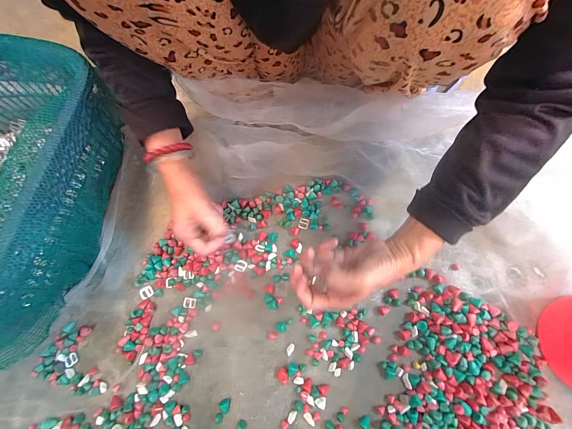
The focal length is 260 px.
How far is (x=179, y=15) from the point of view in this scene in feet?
0.613

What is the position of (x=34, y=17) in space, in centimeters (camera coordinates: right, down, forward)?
(-84.5, -66.1, 88.6)

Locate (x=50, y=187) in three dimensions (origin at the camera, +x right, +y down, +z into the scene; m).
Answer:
(-0.306, -0.035, 0.345)

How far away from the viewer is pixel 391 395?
1.192 feet

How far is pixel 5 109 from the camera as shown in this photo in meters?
0.498

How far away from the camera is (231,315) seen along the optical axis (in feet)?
1.329

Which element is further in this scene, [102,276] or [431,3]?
[102,276]

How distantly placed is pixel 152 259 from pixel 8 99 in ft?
1.354

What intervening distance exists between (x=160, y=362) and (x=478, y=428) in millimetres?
437

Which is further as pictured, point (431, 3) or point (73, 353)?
point (73, 353)

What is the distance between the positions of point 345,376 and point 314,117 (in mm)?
362

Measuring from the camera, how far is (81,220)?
40.4 centimetres

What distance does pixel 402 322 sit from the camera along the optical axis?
39.5 centimetres

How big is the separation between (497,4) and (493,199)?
18.1 centimetres

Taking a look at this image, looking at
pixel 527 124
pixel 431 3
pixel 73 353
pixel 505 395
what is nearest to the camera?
pixel 431 3

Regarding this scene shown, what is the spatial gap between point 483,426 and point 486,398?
1.29 inches

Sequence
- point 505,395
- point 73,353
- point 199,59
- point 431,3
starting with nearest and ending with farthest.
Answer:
point 431,3 → point 199,59 → point 505,395 → point 73,353

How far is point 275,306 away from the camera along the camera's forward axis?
15.71 inches

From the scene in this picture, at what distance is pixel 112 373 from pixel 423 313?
470 millimetres

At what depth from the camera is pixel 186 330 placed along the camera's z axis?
403 mm

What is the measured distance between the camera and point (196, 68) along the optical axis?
28.1 centimetres

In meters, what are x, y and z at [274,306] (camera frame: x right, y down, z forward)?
(-0.017, 0.140, 0.399)

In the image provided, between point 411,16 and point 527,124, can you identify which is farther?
point 527,124
